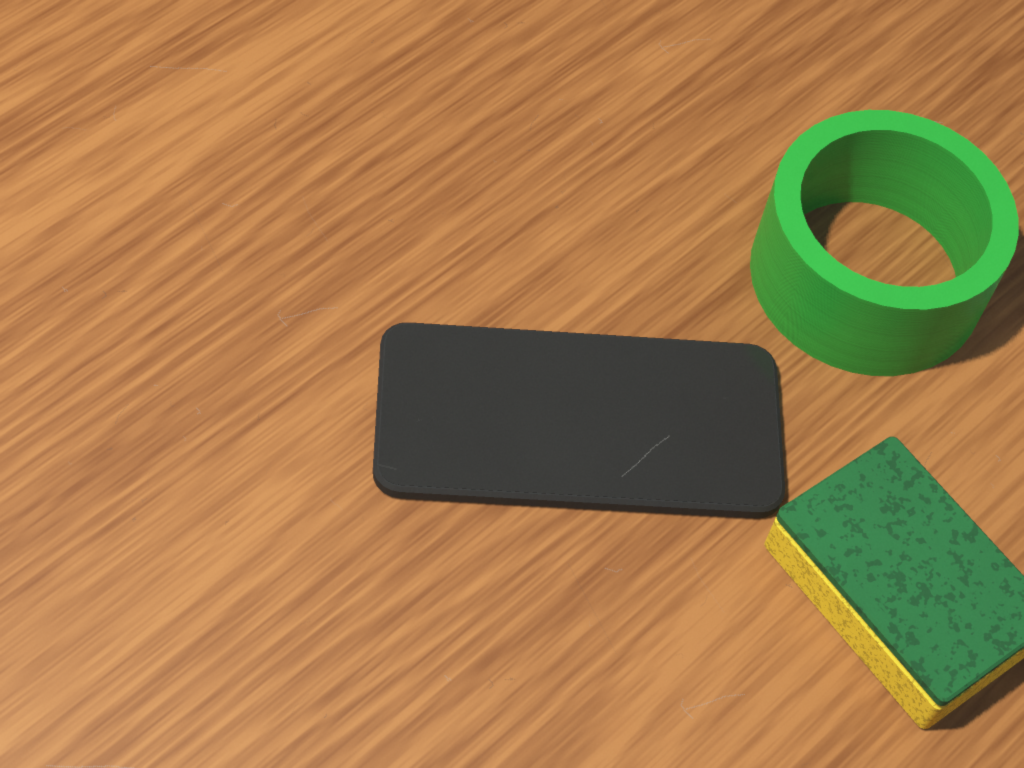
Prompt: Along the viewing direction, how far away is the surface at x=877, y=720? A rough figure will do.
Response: The z-distance from the camera to the surface at x=877, y=720 is 69 cm.

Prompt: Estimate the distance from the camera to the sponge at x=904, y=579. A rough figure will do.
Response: As far as I can tell, the sponge at x=904, y=579 is 69 cm from the camera.

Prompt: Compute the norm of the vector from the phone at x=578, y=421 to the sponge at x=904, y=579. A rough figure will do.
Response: Going straight from the phone at x=578, y=421 to the sponge at x=904, y=579 covers 14 cm.

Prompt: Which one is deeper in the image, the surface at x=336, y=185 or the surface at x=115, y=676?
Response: Looking at the surface at x=115, y=676 and the surface at x=336, y=185, the one further back is the surface at x=336, y=185.

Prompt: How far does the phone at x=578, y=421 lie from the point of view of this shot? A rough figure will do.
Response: The scene depth at the phone at x=578, y=421 is 73 cm.

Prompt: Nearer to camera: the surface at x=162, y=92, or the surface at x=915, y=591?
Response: For the surface at x=162, y=92 versus the surface at x=915, y=591, closer to the camera is the surface at x=915, y=591.

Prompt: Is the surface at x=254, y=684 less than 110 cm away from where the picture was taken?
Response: Yes

